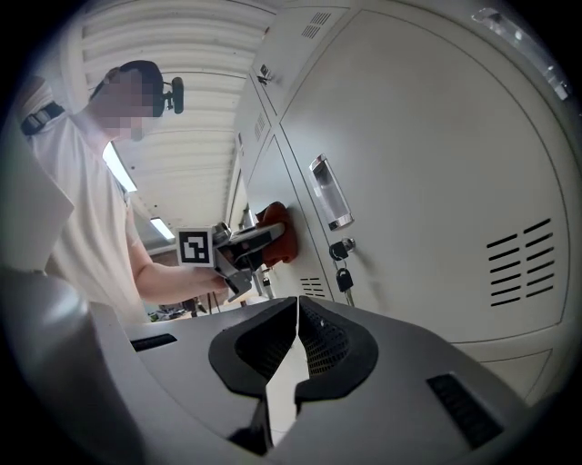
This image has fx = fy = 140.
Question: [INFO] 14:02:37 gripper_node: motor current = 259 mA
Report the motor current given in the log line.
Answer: The logged motor current is 259 mA.

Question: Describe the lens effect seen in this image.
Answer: Strong fisheye distortion with dark corners.

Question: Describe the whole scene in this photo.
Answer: A wide fisheye view shows black gripper jaws at the bottom and pale grey metal lockers with vents and keys on the right. On the left, a person in a white shirt and dark cap, with their face pixelated, holds a device with a black-and-white square marker on it. A white ridged ceiling with bright lights is overhead.

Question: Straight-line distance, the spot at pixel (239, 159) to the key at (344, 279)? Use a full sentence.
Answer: The spot at pixel (239, 159) and the key at (344, 279) sit about 24.4 inches from each other.

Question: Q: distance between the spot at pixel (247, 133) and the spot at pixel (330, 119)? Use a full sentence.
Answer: Taking depth into account, the spot at pixel (247, 133) and the spot at pixel (330, 119) are 15.7 inches apart.

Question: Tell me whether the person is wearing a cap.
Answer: Yes, the person is wearing a dark cap.

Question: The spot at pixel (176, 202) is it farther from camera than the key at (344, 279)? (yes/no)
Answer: Yes.

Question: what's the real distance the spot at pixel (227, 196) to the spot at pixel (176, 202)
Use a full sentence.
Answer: The distance of the spot at pixel (227, 196) from the spot at pixel (176, 202) is about 40.9 inches.

